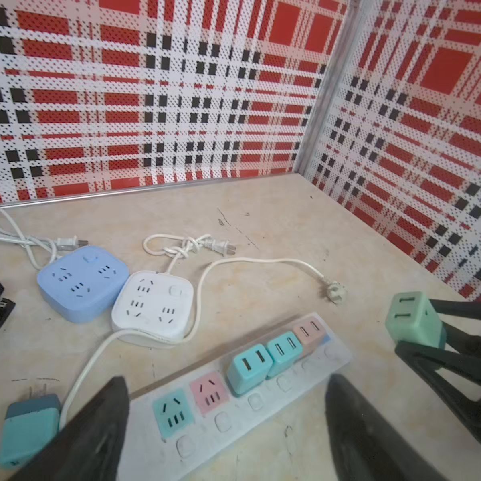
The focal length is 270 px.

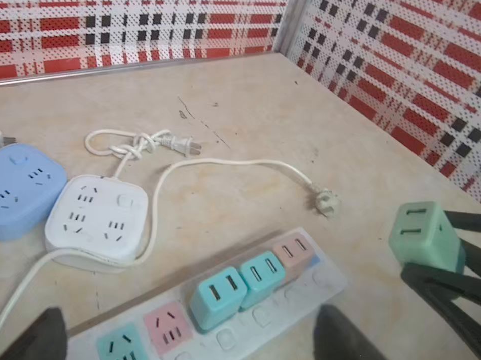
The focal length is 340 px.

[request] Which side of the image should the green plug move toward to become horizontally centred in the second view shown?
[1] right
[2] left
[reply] 2
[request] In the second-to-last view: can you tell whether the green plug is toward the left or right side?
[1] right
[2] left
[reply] 1
